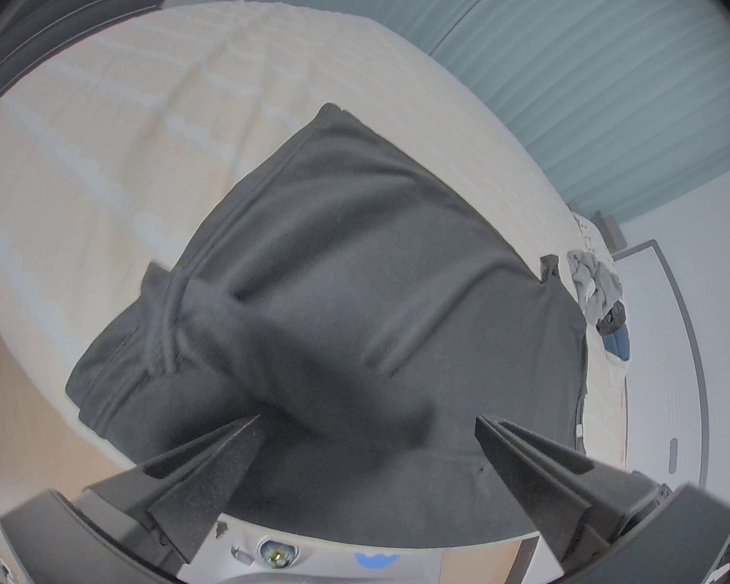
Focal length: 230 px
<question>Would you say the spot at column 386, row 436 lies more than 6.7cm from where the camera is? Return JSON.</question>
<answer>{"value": true}</answer>
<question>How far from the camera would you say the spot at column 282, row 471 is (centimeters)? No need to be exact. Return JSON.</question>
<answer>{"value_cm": 9}</answer>
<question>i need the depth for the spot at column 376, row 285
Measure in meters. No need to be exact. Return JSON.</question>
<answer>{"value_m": 0.15}</answer>
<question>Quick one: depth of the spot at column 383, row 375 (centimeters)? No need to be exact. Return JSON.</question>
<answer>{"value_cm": 13}</answer>
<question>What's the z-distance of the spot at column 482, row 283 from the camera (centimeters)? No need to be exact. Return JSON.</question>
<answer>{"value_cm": 20}</answer>
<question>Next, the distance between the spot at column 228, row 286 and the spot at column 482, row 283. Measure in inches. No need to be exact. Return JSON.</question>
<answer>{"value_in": 8}</answer>
